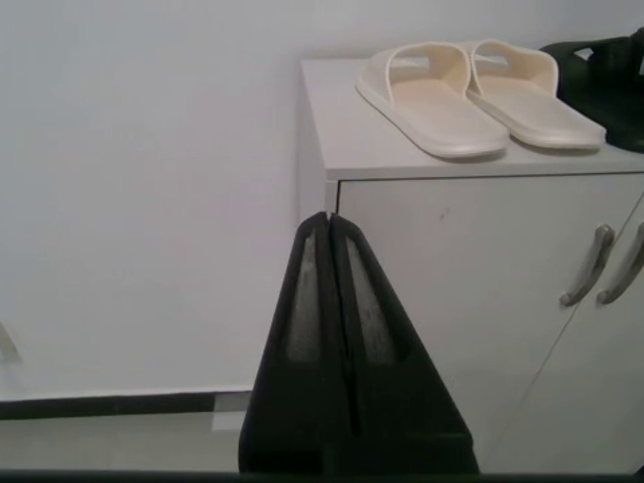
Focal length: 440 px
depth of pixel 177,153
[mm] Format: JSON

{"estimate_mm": 653}

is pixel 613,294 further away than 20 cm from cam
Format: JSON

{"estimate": true}

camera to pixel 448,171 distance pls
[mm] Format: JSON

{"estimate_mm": 365}

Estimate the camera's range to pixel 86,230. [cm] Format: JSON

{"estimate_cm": 70.9}

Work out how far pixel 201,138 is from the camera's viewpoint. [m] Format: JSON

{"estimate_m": 0.644}

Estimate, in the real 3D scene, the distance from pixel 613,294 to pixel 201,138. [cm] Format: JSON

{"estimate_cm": 55.6}

